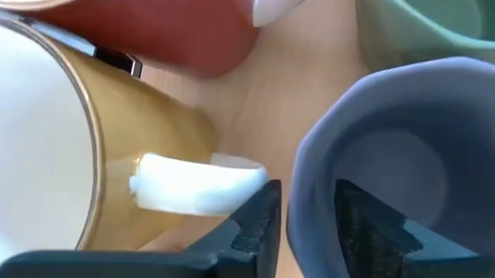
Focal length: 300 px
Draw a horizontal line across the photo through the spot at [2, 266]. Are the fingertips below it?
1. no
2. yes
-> 1
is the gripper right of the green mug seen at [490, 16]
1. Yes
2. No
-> 2
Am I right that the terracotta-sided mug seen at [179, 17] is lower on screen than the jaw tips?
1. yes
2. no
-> 2
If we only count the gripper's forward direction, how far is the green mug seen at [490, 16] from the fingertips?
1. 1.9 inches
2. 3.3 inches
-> 2
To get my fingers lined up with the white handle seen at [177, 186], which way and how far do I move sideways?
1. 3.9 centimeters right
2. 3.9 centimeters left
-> 2
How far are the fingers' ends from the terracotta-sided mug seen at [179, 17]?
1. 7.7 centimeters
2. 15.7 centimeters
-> 1
